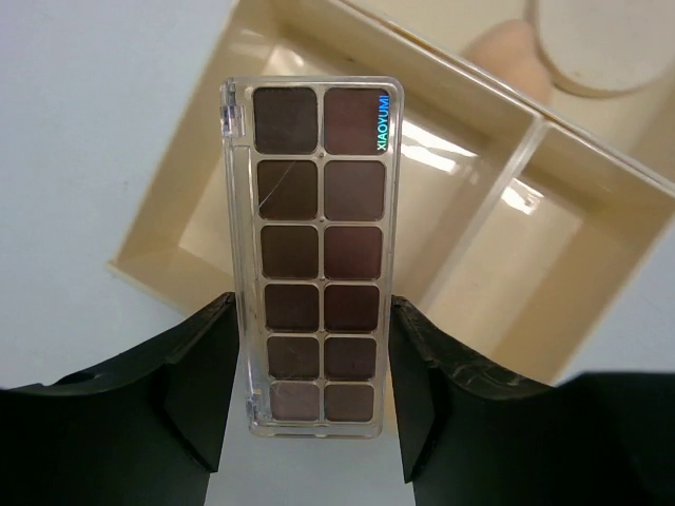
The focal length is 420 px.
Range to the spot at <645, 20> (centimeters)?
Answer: Roughly 22.1cm.
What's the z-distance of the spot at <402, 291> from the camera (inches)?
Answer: The depth is 10.1in.
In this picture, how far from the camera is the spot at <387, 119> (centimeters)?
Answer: Roughly 12.1cm from the viewpoint.
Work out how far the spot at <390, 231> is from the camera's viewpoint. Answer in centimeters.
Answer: About 13.2cm.
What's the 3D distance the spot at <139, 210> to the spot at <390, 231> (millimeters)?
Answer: Estimated: 139mm.
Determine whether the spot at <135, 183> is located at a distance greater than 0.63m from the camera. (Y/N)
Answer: N
